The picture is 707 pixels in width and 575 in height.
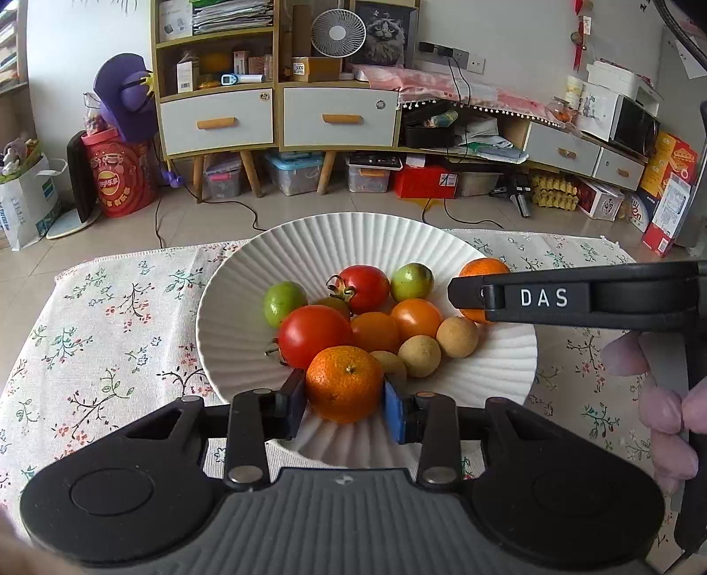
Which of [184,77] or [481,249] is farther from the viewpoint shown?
[184,77]

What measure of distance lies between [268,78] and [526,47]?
1.121 meters

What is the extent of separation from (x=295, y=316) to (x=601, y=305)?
0.137 metres

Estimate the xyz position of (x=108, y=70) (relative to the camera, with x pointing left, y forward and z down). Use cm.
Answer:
(75.0, 63.8, -73.9)

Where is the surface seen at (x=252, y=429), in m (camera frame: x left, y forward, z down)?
(0.024, 0.080, 0.033)

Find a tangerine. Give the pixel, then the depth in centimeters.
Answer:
(343,384), 13.3 centimeters

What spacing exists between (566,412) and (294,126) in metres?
0.992

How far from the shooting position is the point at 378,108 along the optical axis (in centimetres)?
89.3

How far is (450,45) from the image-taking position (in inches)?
37.70

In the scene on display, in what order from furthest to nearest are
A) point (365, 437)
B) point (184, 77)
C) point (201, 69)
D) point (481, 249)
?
point (201, 69) > point (184, 77) > point (481, 249) > point (365, 437)

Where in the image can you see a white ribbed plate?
[309, 247]

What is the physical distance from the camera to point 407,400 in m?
0.108

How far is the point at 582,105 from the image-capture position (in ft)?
3.416

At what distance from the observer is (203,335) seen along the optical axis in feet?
0.548

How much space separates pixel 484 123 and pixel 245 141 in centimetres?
83.7

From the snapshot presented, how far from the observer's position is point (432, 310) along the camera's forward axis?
19.9 cm

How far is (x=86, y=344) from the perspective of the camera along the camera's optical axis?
0.202 meters

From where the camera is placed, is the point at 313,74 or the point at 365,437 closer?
the point at 365,437

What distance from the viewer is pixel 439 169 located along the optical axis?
106.2 cm
